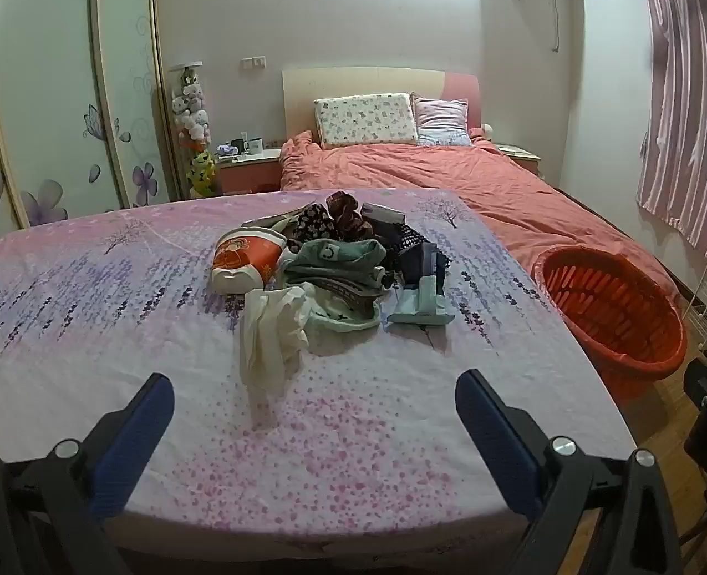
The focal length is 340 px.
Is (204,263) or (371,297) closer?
(371,297)

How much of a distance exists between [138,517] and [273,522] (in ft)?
0.31

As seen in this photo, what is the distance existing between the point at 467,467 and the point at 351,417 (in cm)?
9.2

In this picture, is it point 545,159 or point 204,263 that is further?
point 545,159

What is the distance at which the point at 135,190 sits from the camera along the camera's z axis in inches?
61.72

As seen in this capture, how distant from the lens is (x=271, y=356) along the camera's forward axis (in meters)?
0.25

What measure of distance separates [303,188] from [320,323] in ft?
4.09

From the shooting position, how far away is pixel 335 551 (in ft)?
0.55

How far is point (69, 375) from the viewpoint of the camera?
0.24 m

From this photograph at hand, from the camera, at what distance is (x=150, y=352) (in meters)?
0.28

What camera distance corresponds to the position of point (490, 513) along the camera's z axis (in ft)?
0.56

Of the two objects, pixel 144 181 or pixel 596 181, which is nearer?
pixel 144 181

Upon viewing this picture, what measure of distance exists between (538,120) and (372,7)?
1694 mm

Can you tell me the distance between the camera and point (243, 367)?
0.27 metres

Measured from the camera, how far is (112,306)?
32.8 cm

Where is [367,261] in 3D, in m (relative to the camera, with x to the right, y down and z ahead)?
(0.015, -0.027, 0.345)

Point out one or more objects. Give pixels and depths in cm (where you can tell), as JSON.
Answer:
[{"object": "crumpled white wrapper", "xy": [271, 338], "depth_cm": 25.0}, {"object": "tipped red-and-white paper cup", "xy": [247, 260], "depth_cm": 34.9}, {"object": "counter", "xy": [41, 343], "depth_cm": 26.4}, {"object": "pale blue packet", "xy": [421, 307], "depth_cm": 30.8}, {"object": "orange basket", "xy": [613, 310]}]

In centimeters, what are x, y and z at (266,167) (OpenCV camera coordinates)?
(-53.3, -75.5, 200.2)
